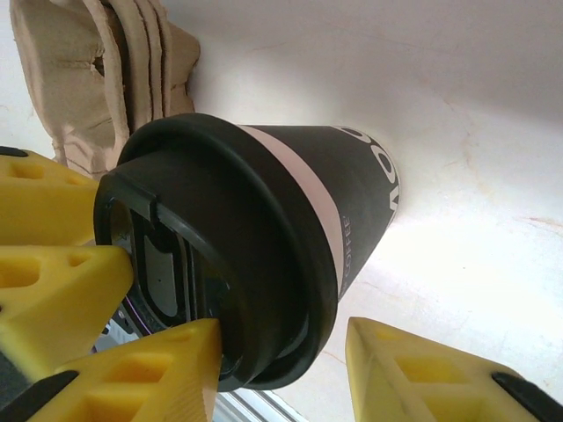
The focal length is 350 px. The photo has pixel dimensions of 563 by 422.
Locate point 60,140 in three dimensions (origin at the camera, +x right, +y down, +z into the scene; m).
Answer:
(-0.150, -0.048, 0.233)

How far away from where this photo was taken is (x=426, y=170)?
6.58 inches

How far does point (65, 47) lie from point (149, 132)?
17.5 cm

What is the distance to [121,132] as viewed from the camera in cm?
18.2

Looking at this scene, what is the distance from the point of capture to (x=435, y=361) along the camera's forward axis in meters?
0.070

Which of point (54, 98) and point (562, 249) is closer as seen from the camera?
point (562, 249)

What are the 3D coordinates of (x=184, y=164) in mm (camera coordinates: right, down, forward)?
(-24, -12, 88)

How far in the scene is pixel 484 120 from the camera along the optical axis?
14.7 cm

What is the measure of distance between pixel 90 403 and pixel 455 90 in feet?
0.546

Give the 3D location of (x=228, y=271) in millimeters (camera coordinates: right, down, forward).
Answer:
(-11, 13, 76)

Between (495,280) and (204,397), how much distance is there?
0.148 meters

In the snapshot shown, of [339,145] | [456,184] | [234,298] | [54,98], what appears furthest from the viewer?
[54,98]

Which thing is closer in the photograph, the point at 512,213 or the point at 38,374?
the point at 38,374

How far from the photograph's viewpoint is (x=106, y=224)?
0.105m

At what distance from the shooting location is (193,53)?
220mm

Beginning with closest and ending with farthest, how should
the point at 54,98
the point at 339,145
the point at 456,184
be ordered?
the point at 339,145
the point at 456,184
the point at 54,98

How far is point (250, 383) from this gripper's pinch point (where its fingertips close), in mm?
24

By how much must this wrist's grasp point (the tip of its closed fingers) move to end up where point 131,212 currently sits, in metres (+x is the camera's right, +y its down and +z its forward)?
(-0.042, -0.033, 0.000)

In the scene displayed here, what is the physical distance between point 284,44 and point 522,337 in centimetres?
19.2

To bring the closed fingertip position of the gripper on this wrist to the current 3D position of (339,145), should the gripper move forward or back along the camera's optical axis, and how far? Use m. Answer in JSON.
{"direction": "forward", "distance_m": 0.038}

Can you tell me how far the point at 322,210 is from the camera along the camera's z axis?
0.092 metres

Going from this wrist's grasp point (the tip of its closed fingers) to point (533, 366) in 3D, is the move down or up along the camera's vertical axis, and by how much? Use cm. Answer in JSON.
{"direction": "down", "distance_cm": 4.1}

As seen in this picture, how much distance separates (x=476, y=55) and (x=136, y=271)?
15.5cm

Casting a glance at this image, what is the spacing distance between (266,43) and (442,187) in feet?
0.409

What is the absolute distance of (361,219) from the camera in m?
0.117

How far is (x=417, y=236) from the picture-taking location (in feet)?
0.586

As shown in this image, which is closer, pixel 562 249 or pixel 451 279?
pixel 562 249
